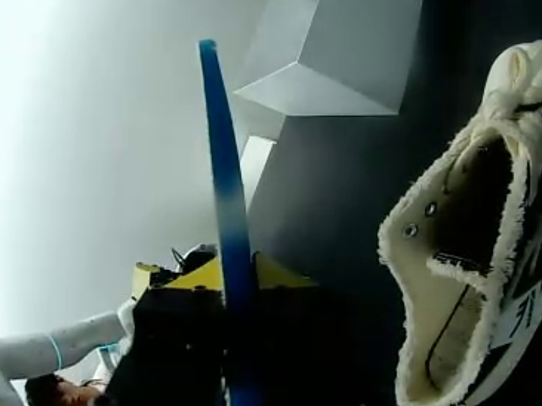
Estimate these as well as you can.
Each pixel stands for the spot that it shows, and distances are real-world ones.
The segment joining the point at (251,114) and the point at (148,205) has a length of 0.68 meters.
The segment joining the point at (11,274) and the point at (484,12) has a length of 2.17 meters.
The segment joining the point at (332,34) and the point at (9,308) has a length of 2.19 meters.
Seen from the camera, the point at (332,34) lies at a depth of 0.29 meters.
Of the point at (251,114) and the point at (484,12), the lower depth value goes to the point at (484,12).
